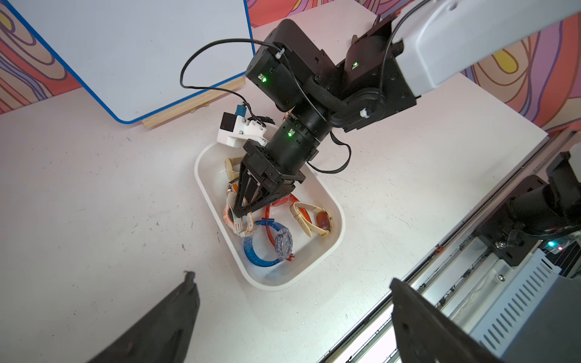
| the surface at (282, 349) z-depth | 27.9 cm |
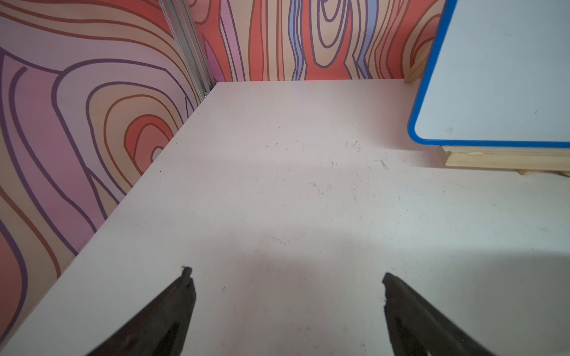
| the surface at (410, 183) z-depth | 21.3 cm |
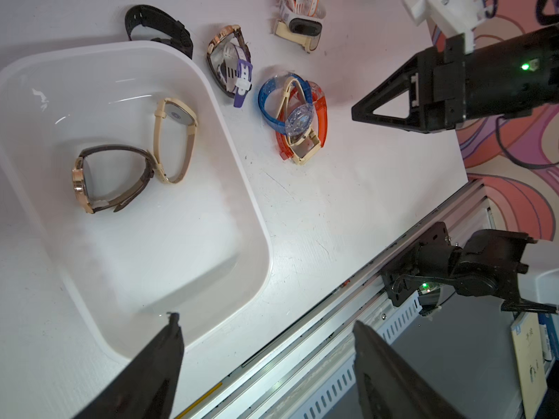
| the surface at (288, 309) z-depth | 32.7 cm |
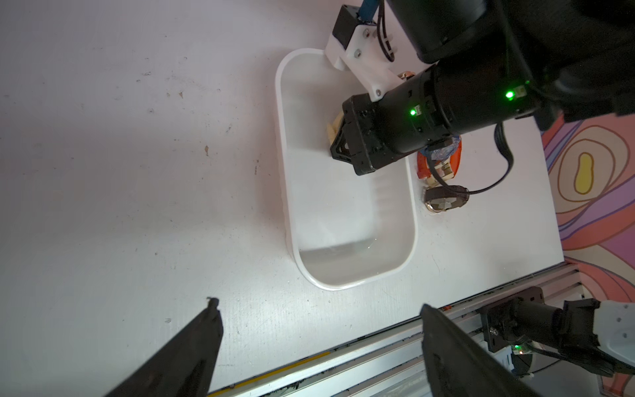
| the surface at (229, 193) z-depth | 25.2 cm |
